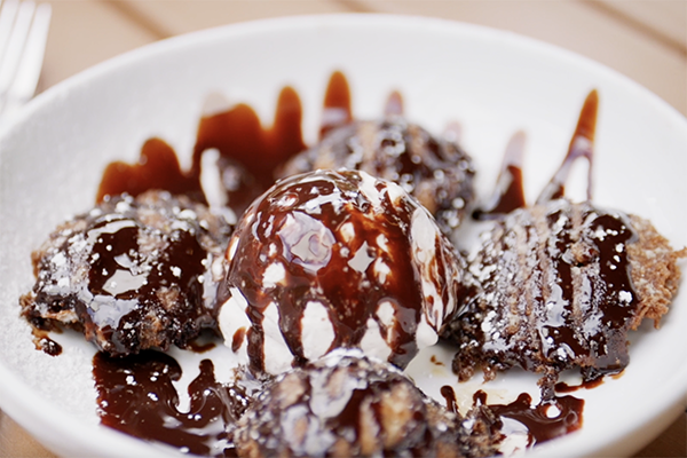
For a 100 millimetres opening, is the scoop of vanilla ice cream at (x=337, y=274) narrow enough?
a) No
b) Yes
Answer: b
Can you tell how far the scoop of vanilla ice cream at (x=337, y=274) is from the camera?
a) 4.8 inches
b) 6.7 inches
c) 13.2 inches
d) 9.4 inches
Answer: d
